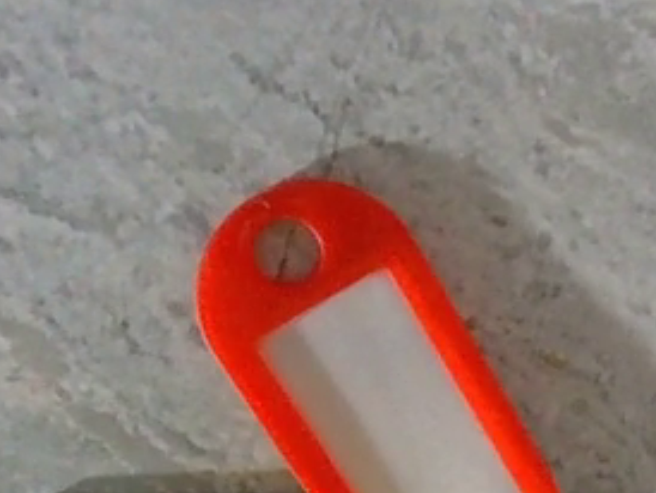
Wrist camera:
Q: What's the camera depth reading for the point at <250, 204>?
A: 8.9 centimetres
Q: How far is the point at <422, 259> from me, looking through this camera?
A: 9.0 centimetres
Q: Give me the depth of the point at <369, 166>.
A: 9.0 centimetres
Q: Determine the distance from the point at <369, 166> to the point at <535, 252>.
A: 1.8 centimetres
Q: What distance is the point at <350, 321> from the camera at?
A: 9.0 centimetres
Q: please estimate depth for the point at <262, 396>
A: 9.0 centimetres
